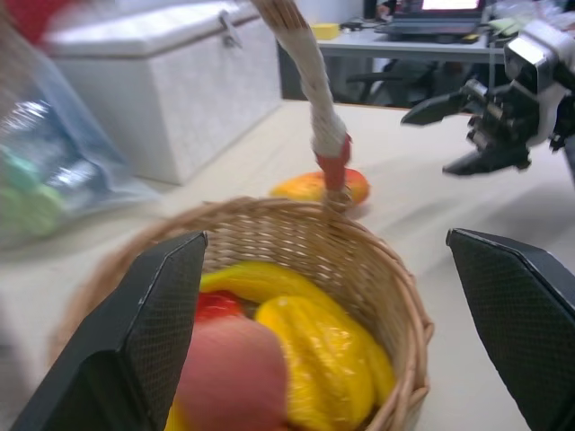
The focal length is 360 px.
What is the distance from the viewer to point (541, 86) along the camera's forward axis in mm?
286

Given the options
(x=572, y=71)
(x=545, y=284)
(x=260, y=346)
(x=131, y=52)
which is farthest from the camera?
(x=131, y=52)

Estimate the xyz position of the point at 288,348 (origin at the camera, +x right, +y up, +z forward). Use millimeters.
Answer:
(1, -86, 229)

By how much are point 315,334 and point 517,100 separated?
0.867ft

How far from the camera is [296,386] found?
212 mm

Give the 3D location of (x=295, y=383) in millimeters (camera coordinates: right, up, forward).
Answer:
(5, -101, 213)

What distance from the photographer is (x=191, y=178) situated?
50.7cm

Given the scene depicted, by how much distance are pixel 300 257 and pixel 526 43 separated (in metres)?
0.256

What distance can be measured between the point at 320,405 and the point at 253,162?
15.56 inches

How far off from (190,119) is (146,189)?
0.368ft

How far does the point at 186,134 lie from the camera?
0.486m

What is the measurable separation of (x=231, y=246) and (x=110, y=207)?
0.234 m

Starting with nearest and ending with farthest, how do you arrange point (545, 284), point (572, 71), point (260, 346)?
point (545, 284), point (260, 346), point (572, 71)

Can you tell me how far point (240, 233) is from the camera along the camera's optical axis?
0.961 feet

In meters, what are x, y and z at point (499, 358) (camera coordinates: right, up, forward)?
(0.048, -0.032, 0.079)

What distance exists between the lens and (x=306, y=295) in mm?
279

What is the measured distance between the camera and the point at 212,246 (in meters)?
0.291

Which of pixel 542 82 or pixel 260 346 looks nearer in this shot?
pixel 260 346

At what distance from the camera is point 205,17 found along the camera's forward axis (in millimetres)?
469

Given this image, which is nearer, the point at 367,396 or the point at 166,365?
the point at 166,365

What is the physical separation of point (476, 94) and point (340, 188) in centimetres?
20.0

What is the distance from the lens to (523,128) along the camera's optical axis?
0.310 m

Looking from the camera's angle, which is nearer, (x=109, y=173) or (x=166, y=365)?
(x=166, y=365)
